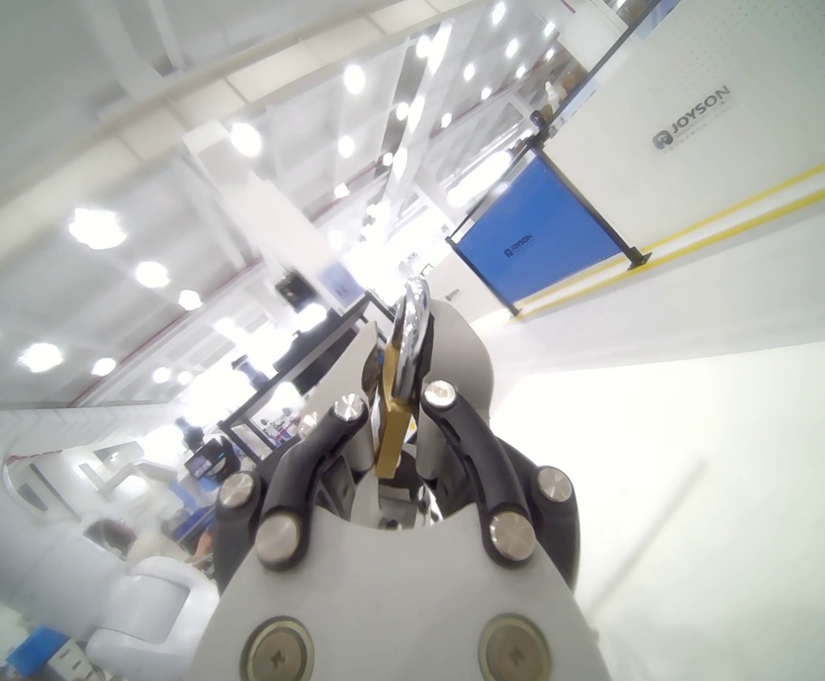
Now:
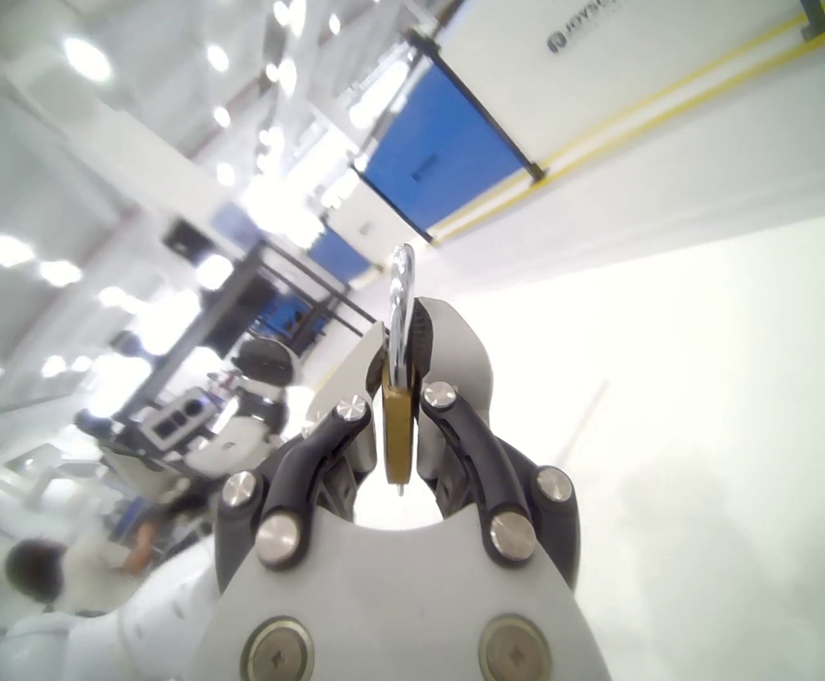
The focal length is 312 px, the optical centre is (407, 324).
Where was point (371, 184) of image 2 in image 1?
[463, 256]
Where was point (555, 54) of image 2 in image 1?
[661, 151]
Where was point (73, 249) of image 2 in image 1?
[203, 282]
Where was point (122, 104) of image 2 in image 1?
[267, 175]
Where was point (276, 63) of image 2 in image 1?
[392, 151]
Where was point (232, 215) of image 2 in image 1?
[336, 272]
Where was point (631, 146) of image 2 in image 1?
[743, 239]
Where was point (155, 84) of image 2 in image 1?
[295, 163]
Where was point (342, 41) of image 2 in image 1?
[451, 134]
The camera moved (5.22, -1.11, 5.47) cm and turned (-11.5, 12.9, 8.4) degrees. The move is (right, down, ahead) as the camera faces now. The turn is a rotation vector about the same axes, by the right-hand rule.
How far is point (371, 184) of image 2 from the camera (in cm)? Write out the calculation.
Match in image 1: (463, 256)
Lens distortion: small
Corrected for the turn = (463, 256) rotated by (11.5, -12.9, -8.4) degrees = (378, 185)
Shift in x = 378 - 371 = 7 px, too small to triangulate
Estimated depth: about 310.3 cm
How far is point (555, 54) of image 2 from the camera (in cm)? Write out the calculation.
Match in image 1: (661, 151)
Lens distortion: too large to triangulate
Estimated depth: about 155.8 cm
